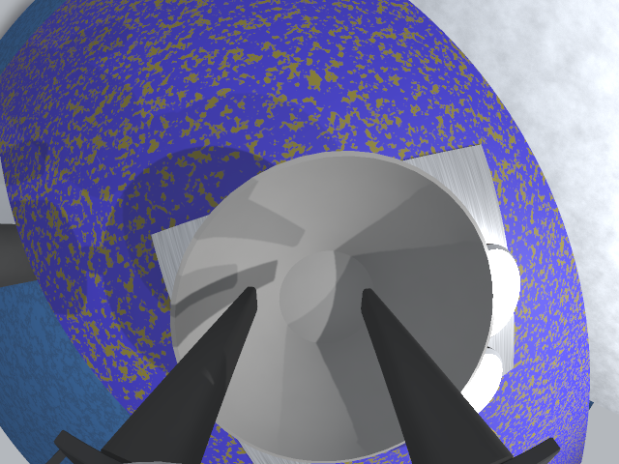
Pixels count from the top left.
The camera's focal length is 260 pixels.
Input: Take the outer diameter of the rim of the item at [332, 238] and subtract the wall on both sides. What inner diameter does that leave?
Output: 17.0 cm
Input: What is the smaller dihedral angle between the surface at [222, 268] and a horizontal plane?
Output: 62 degrees
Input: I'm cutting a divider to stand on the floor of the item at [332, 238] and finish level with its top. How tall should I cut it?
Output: 8.1 cm
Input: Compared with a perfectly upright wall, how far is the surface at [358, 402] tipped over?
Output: 32 degrees
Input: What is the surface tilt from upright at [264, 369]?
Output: 34 degrees
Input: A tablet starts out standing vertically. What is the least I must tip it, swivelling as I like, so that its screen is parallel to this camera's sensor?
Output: 85 degrees
